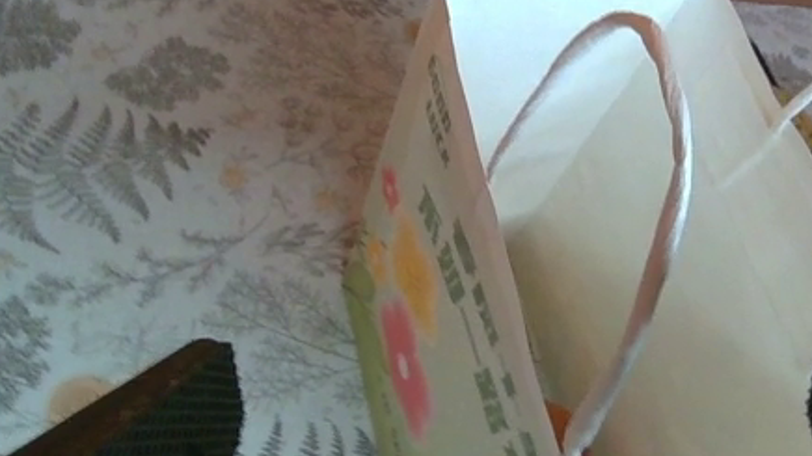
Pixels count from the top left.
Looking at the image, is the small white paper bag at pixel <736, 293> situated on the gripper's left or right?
right
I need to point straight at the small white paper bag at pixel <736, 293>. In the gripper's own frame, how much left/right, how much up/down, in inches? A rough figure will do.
right by 3 inches; down by 4 inches
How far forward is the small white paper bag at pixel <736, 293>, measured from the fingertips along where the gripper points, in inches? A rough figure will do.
approximately 6 inches
